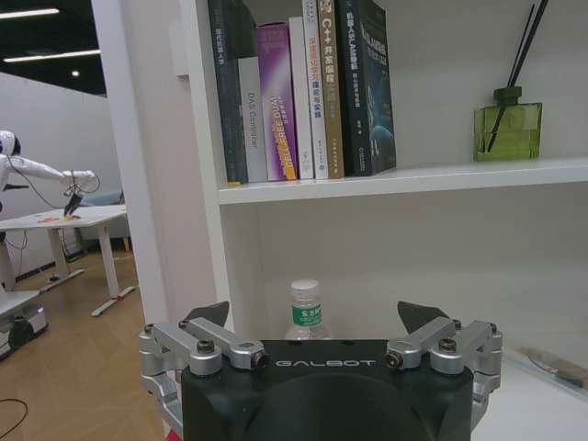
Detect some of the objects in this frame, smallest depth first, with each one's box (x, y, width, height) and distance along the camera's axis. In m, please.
1. book: [319, 0, 26, 178]; 0.436 m
2. book: [302, 0, 26, 179]; 0.442 m
3. book: [256, 23, 42, 158]; 0.466 m
4. book: [288, 17, 26, 162]; 0.472 m
5. book: [337, 0, 59, 175]; 0.474 m
6. book: [209, 0, 45, 186]; 0.476 m
7. book: [238, 57, 29, 125]; 0.491 m
8. clear plastic water bottle: [285, 279, 46, 61]; 0.501 m
9. white table: [471, 354, 117, 87]; 0.525 m
10. green glass reed diffuser: [474, 0, 74, 162]; 0.594 m
11. white table: [0, 205, 136, 112]; 2.943 m

